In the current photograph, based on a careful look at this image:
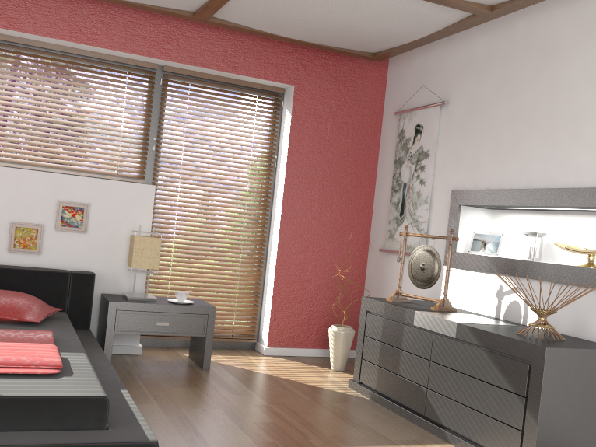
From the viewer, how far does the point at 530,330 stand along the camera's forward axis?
129 inches

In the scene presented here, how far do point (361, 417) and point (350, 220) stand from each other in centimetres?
210

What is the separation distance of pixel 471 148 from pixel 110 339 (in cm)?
263

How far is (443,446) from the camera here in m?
3.40

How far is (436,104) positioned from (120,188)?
2283 millimetres

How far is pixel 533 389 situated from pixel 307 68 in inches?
127

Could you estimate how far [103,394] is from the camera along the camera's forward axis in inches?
101

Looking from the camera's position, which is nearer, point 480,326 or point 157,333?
point 480,326

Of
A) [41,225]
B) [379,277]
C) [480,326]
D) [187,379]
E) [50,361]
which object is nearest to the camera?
[50,361]

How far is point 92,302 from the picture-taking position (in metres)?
4.74

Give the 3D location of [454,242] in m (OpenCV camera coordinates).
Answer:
(1.04, 0.13, 4.54)

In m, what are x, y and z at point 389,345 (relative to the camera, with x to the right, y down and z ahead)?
(0.55, 0.74, 4.14)

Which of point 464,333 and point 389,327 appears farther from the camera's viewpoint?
point 389,327

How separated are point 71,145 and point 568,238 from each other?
11.2 ft

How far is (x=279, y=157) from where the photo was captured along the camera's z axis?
18.1 ft

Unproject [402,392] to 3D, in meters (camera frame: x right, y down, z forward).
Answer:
(0.60, 0.98, 3.94)

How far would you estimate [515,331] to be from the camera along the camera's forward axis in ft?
11.2

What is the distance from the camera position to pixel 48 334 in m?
3.42

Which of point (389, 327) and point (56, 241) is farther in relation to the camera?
point (56, 241)

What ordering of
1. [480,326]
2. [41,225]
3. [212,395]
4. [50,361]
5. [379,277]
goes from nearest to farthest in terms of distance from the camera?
1. [50,361]
2. [480,326]
3. [212,395]
4. [41,225]
5. [379,277]

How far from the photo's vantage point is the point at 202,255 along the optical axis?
17.4 feet

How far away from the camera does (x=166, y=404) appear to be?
3647mm

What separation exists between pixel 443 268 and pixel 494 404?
1.55 meters
